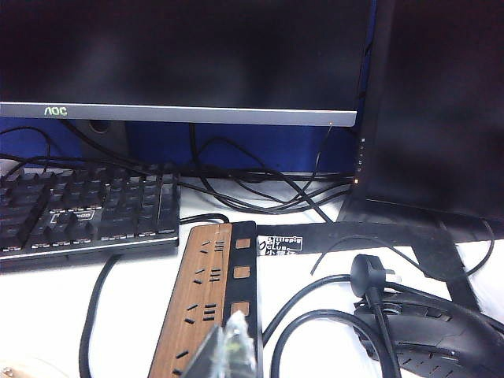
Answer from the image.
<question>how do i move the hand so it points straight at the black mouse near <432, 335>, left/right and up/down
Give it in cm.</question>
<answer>right by 13.3, then down by 14.3</answer>
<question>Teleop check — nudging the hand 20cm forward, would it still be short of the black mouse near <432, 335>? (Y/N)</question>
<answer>N.</answer>
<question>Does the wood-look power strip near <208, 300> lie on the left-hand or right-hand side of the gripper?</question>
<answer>left</answer>
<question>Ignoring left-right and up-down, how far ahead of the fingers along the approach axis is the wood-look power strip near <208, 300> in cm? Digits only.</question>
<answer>12.9</answer>
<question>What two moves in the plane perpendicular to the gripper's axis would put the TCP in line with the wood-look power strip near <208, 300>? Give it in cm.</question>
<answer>left by 3.1, then down by 13.9</answer>
